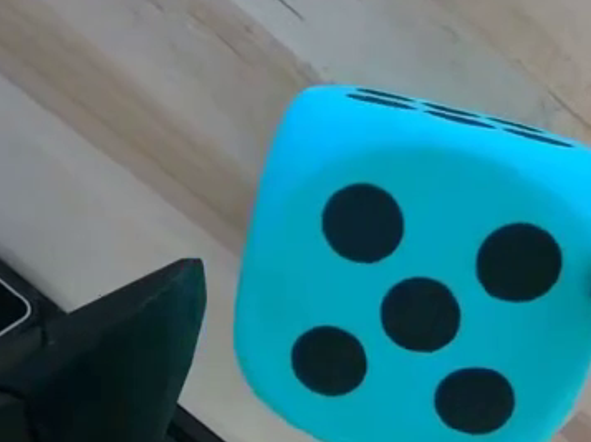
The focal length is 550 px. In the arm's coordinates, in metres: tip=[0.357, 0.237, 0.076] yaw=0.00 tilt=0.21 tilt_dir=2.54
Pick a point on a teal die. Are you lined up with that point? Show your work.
Teal die: pixel (424, 280)
Spot straight below the gripper: (419, 275)
Gap right in the image: about 0.001 m
Gap up in the image: about -0.001 m
Image right, in the arm's axes = (cos(yaw), sin(yaw)) = (cos(0.00), sin(0.00)) = (1.000, 0.000)
Image up, in the arm's axes = (-sin(yaw), cos(yaw)) = (0.000, 1.000)
Move = gap right * image right + gap up * image up = 0.001 * (1.000, 0.000) + (-0.001) * (0.000, 1.000) = (0.001, -0.001) m
Goal = tip + move = (0.357, 0.237) + (0.001, -0.001) = (0.358, 0.236) m
Distance to move = sqrt(0.001^2 + (-0.001)^2) = 0.001 m
Lined up (within 0.02 m)? 0.001 < 0.02, so yes
